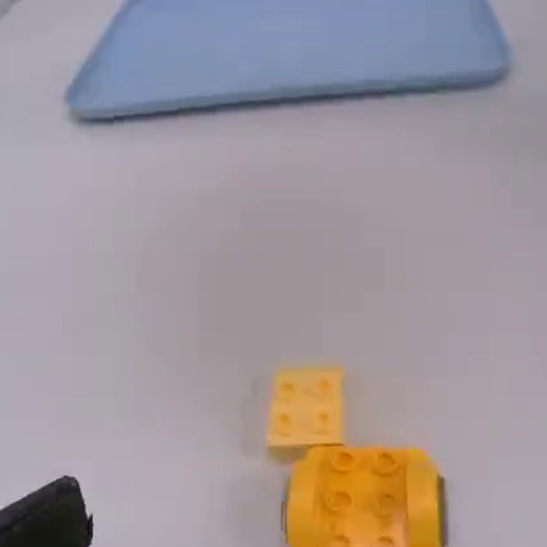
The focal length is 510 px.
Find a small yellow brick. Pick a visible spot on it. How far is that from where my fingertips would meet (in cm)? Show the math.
Where the fingertips would meet: at (336, 503), depth ≈ 9.5 cm
Small yellow brick: at (306, 409), depth ≈ 22.7 cm
Ahead = object depth - fingertip depth = 22.7 - 9.5 = 13.2 cm
Right of the fingertips ≈ -1.3 cm
Down from the fingertips ≈ 0.6 cm
Total distance = sqrt(ahead^2 + right^2 + down^2) = sqrt(13.2^2 + (-1.3)^2 + 0.6^2) = 13.3 cm
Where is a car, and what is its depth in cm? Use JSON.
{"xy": [364, 516], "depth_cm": 19.2}
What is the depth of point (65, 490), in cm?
8.8
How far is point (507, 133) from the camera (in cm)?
38.0
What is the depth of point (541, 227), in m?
0.32
